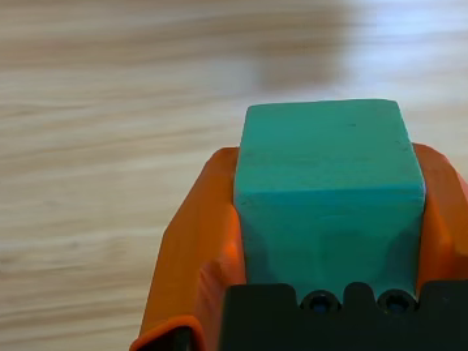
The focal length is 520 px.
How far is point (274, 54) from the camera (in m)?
0.19
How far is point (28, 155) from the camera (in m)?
0.20
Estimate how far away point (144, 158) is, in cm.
20.8
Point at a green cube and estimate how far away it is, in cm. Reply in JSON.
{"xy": [326, 192], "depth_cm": 10.9}
